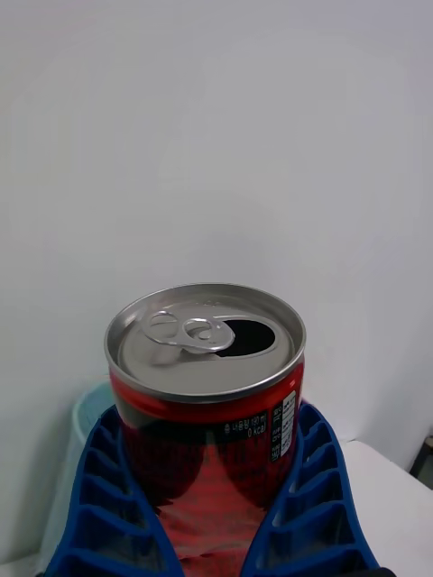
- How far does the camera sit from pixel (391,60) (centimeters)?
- Depth: 49.8cm.
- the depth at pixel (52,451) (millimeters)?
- Roughly 380mm.
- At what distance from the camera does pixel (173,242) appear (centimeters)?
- The camera is 38.5cm from pixel (173,242).
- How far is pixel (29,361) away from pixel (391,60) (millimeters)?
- Somewhere around 604mm.
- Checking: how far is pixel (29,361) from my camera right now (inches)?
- I'd say 13.1in.
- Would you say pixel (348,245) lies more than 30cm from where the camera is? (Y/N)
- Y
